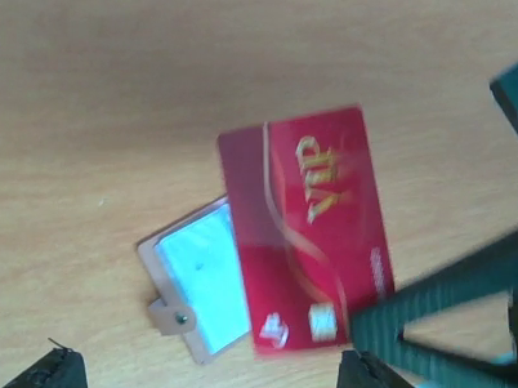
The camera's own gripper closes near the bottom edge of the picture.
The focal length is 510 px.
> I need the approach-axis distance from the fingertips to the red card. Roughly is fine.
Approximately 0.10 m
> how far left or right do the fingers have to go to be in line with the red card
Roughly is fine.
0.03 m right
